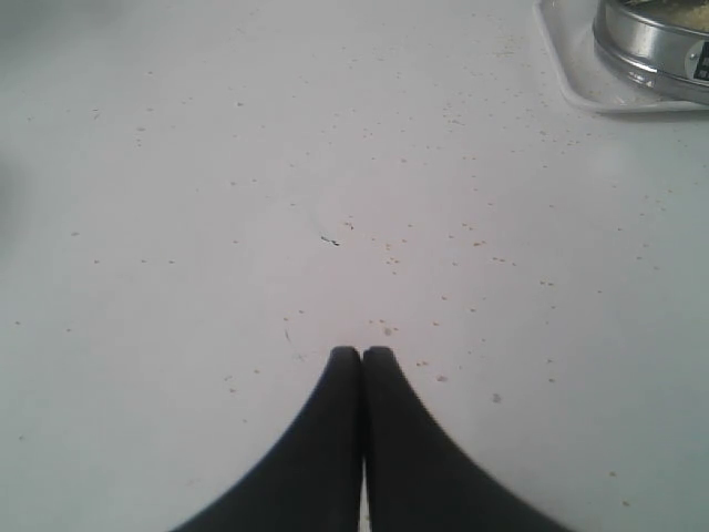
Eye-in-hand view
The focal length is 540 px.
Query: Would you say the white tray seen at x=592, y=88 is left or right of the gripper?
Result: Right
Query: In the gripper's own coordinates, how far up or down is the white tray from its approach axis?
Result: Up: 1.4in
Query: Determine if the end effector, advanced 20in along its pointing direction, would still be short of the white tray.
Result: No
